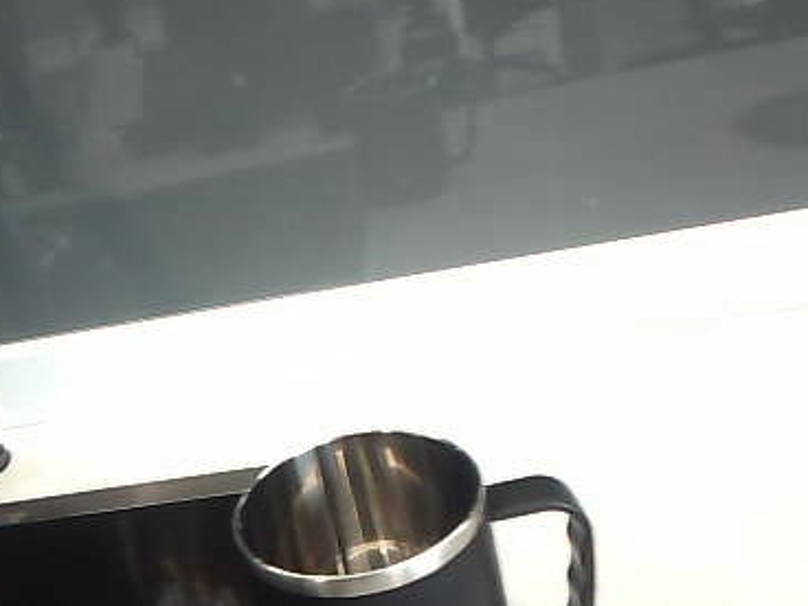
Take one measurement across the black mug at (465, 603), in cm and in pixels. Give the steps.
Actual size ≈ 11.7 cm
Endpoints: (255, 603), (591, 603)
Apparent size = 591 - 255 = 336 px
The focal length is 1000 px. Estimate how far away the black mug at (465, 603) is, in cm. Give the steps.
Depth = focal length × actual size / apparent size = 1000 × 11.7 / 336 = 34.8 cm
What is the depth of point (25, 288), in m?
0.689
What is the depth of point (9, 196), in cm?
66.5
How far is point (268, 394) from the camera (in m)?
0.660
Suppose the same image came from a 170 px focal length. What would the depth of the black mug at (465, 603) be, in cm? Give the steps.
Depth = focal length × actual size / apparent size = 170 × 11.7 / 336 = 5.9 cm
